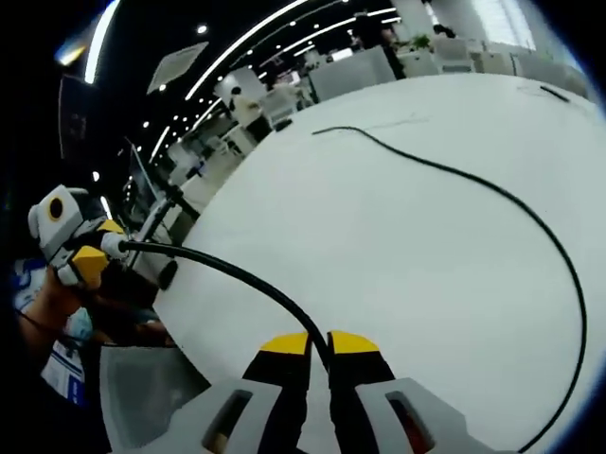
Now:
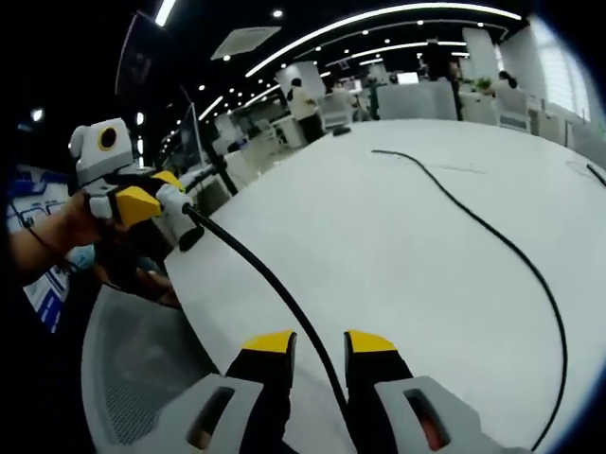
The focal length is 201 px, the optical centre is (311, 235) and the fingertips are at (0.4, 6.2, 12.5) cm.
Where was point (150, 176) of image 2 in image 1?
[96, 230]
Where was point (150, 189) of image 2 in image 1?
[96, 243]
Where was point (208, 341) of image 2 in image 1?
[207, 369]
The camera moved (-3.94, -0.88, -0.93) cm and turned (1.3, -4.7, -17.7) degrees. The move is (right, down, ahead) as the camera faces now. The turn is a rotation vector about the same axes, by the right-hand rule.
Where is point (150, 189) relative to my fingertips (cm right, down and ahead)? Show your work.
Match in image 1: (96, 243)
Lens distortion: too large to triangulate
Depth ≈ 14.4 cm
Right of the camera ≈ -15.7 cm
Down from the camera ≈ -4.4 cm
From the fingertips = (right, down, depth) − fingertips = (-15.7, -4.4, 14.4) − (0.4, 6.2, 12.5) = (-16.1, -10.6, 1.9) cm
Would the fingertips close on that exact spot? no
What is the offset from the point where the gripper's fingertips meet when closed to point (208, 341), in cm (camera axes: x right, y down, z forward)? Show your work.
Match in image 1: (207, 369)
Lens distortion: too large to triangulate
Depth ≈ 24.1 cm
Right of the camera ≈ -15.4 cm
Down from the camera ≈ 16.0 cm
From the fingertips = (right, down, depth) − fingertips = (-15.4, 16.0, 24.1) − (0.4, 6.2, 12.5) = (-15.8, 9.8, 11.6) cm
Would the fingertips close on that exact spot? no
